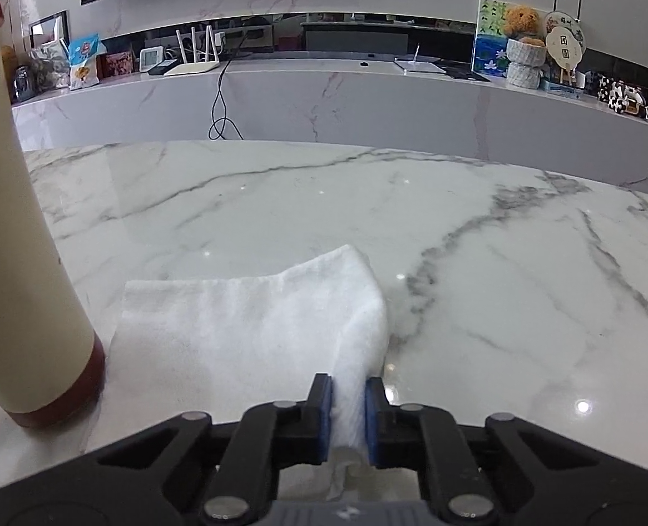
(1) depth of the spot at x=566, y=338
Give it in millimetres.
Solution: 183 mm.
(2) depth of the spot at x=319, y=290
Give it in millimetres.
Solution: 177 mm.
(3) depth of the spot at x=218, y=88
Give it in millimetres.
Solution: 1260 mm.
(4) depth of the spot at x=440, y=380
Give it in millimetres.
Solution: 168 mm.
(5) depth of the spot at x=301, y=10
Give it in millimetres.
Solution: 1284 mm.
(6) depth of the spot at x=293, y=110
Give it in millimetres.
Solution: 1267 mm.
